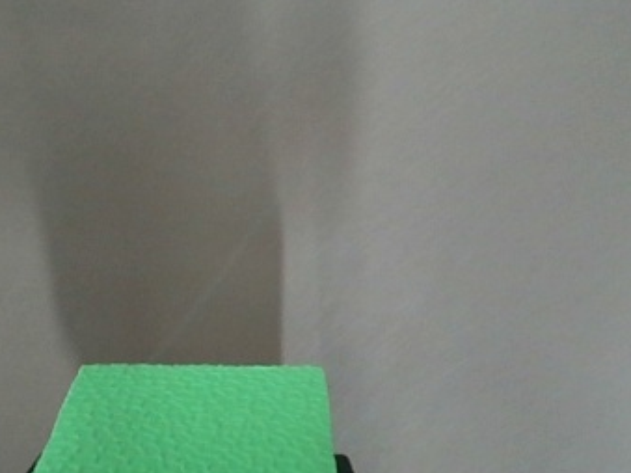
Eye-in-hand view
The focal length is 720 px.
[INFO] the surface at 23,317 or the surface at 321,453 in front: The surface at 321,453.
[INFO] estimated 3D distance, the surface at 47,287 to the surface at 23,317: 0.013 m.
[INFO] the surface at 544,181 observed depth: 0.218 m.
